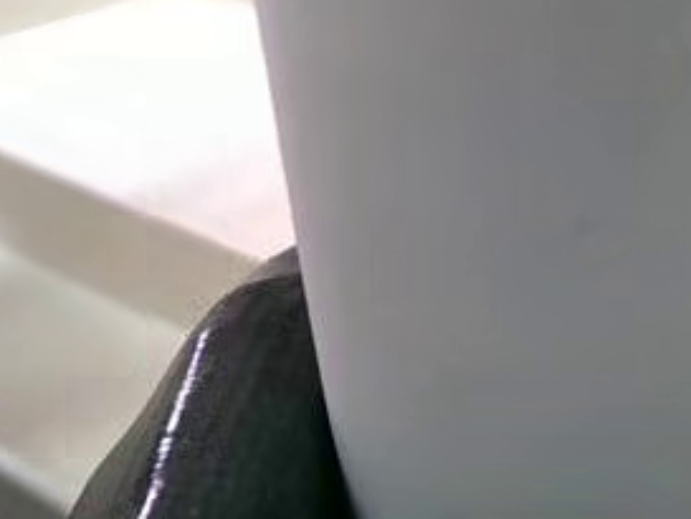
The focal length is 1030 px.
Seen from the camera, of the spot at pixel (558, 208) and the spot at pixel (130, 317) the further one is the spot at pixel (130, 317).
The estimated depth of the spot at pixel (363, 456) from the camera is 7cm.
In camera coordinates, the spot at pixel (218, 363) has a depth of 7cm.
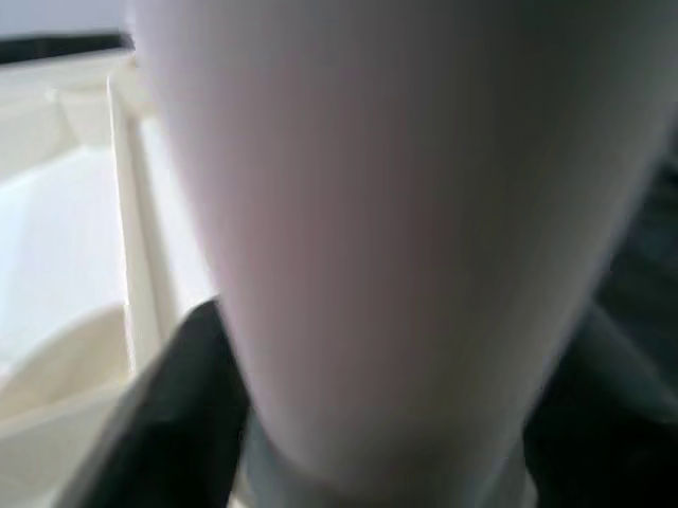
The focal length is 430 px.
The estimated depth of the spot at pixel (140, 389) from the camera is 6cm.
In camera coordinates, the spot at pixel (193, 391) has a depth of 6cm.
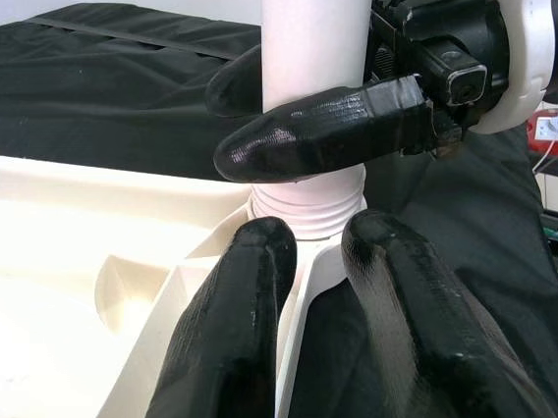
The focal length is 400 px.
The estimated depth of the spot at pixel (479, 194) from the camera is 26cm.
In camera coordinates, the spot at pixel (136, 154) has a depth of 29cm.
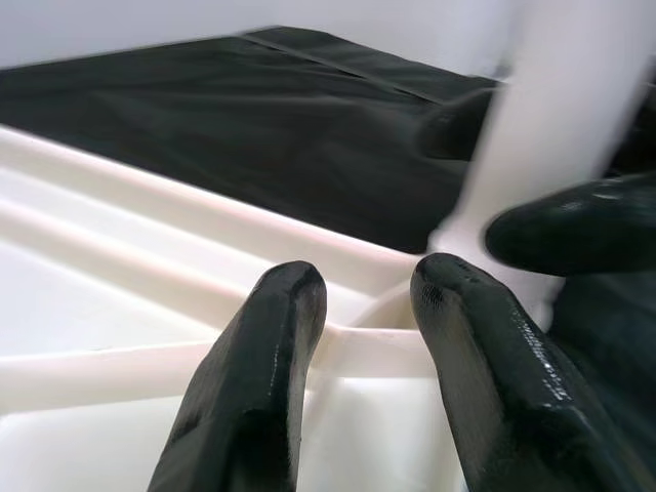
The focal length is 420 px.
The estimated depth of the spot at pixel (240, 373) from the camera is 6cm.
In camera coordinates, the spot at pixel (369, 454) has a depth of 12cm.
